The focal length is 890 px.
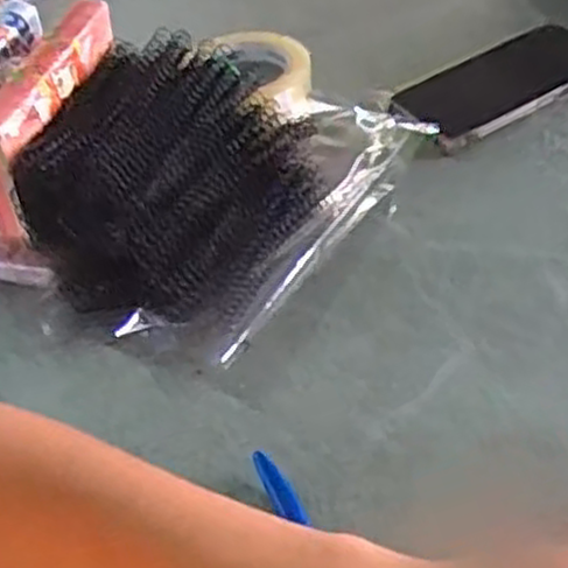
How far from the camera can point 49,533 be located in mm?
282

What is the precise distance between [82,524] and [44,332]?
315mm

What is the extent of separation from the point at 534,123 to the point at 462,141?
61 millimetres

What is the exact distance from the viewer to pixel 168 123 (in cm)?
60.8

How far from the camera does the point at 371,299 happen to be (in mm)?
582

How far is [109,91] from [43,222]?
107 millimetres

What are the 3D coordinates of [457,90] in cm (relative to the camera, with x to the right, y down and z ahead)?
(13.4, -14.8, 70.9)

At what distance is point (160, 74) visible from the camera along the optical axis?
2.087ft

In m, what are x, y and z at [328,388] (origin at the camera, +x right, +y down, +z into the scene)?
(0.026, 0.063, 0.526)

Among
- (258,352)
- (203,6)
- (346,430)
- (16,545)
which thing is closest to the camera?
(16,545)

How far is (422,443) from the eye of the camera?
0.484 meters

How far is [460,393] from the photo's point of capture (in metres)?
0.514

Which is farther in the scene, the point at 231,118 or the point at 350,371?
the point at 231,118

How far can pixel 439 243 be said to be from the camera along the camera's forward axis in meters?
0.620

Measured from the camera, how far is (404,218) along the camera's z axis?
0.630m

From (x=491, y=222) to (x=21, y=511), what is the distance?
0.433 meters

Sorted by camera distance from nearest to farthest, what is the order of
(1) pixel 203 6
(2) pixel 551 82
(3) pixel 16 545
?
(3) pixel 16 545 → (2) pixel 551 82 → (1) pixel 203 6

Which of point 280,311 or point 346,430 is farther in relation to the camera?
point 280,311

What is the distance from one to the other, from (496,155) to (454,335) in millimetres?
176

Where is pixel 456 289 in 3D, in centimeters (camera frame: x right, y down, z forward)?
(11.3, 0.5, 59.0)

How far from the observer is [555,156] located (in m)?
0.667

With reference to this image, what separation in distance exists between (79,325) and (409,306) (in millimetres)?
214
